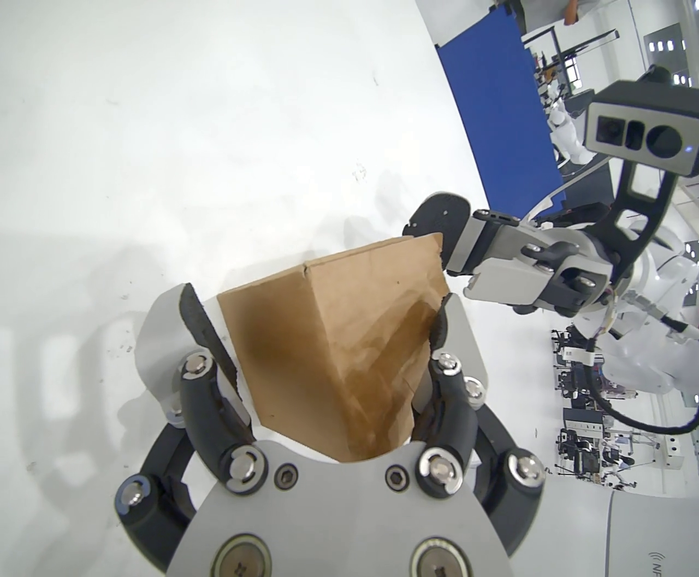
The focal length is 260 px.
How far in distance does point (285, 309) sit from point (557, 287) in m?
0.14

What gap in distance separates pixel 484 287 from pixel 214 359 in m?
0.13

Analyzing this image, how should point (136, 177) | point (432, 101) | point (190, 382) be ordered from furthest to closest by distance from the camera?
point (432, 101)
point (136, 177)
point (190, 382)

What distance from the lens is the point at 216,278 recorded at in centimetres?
14.1

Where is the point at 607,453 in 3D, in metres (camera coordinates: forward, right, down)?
(4.260, 4.850, 2.854)

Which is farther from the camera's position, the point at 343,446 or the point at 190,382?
the point at 343,446

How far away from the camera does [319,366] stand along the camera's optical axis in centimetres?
9.6

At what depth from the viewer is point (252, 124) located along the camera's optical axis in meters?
0.17

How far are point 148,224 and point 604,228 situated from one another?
298 millimetres

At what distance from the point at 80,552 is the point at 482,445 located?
156 mm

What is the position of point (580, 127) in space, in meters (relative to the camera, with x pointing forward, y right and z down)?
(1.683, 1.690, -1.179)

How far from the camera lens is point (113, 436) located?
0.10 m

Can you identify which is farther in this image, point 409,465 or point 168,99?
point 168,99

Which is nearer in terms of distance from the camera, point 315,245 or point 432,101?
point 315,245

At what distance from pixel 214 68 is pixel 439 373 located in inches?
8.27

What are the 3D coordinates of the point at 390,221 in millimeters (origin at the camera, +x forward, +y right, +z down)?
(274, 53, -78)

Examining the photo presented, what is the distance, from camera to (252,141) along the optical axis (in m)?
0.17

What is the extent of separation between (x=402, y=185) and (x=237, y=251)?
22.5 cm

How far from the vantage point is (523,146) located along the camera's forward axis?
783mm

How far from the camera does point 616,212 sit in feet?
0.58

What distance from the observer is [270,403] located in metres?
0.13

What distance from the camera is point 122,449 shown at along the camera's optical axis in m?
0.10

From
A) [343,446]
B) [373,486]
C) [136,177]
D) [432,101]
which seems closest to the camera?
[373,486]
